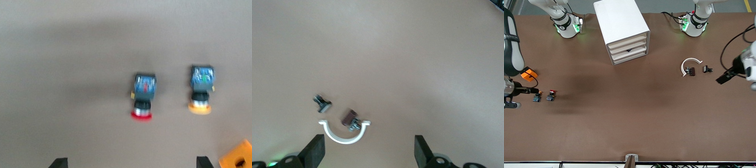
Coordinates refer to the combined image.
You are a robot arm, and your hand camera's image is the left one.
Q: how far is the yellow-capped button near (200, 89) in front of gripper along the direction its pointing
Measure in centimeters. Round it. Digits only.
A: 20
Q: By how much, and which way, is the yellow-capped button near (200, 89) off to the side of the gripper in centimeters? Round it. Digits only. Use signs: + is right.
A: 10
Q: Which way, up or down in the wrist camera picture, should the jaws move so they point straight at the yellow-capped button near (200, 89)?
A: up
